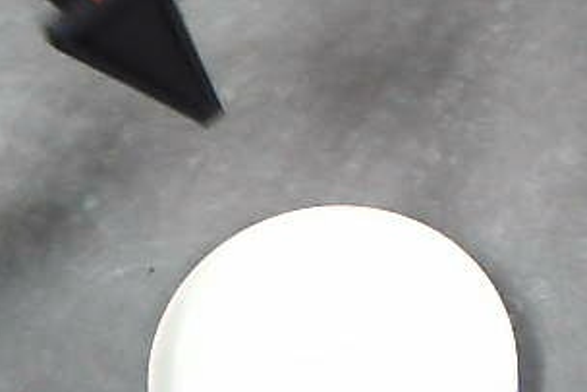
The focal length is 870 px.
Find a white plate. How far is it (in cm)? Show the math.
Location: (335, 362)
Edges: (149, 382), (516, 382)
Size in the image = 516 − 149 = 367 px
Real size ≈ 20.3 cm
Depth = focal length × real size / size in the image = 870 × 20.3 / 367 = 48.1 cm
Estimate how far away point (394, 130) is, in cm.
62.3
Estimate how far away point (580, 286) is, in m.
0.53
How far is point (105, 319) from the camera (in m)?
0.55
